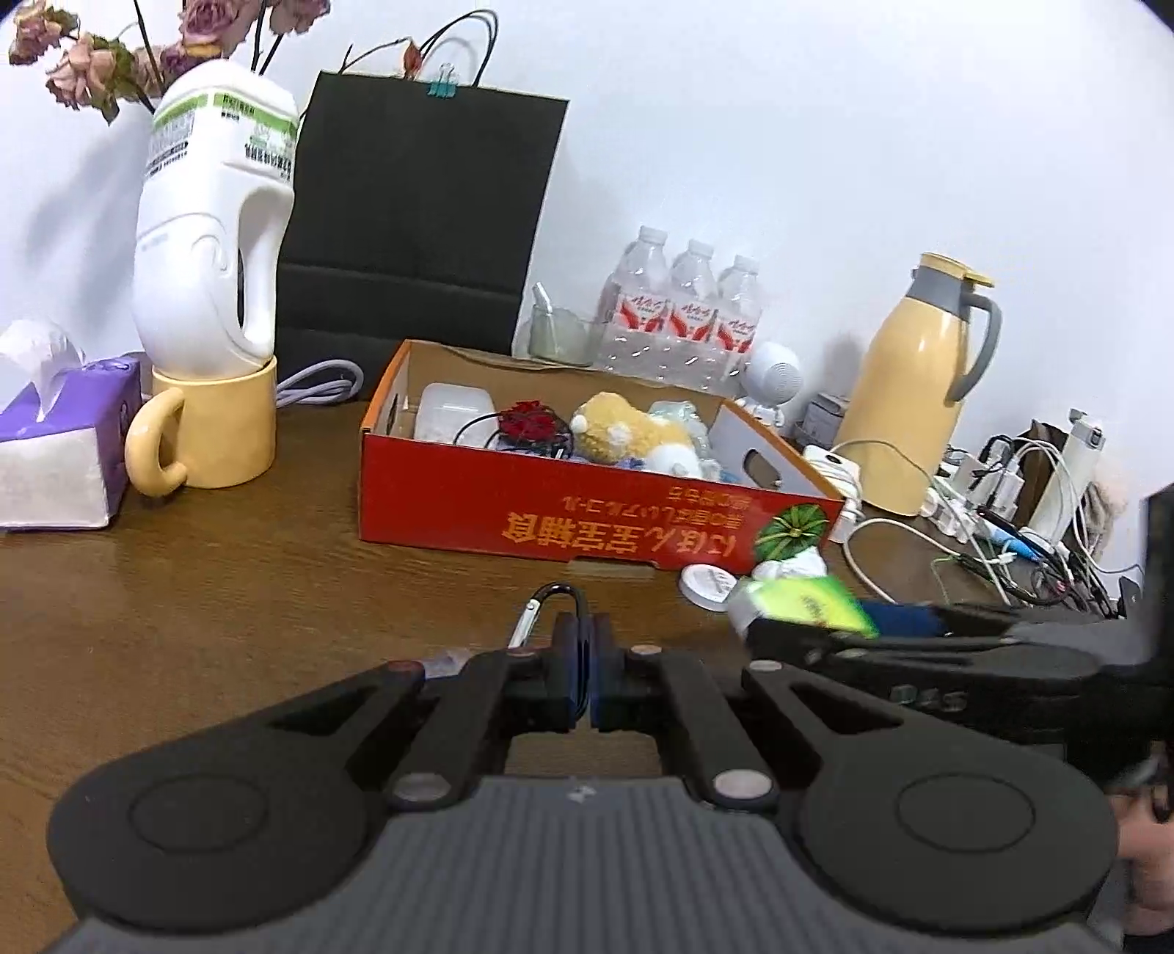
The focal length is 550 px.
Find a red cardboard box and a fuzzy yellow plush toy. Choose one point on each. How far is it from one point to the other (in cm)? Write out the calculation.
Red cardboard box: pixel (422, 494), depth ≈ 29.6 cm
Fuzzy yellow plush toy: pixel (609, 428), depth ≈ 43.0 cm
Gap in the image plane ≈ 12.1 cm
Depth gap = 43.0 - 29.6 = 13.4 cm
Straight-line distance = √(gap in the image plane² + depth gap²) = √(12.1² + 13.4²) = 18.1 cm
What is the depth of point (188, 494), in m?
0.29
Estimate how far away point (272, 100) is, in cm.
26.0
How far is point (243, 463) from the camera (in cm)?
31.7
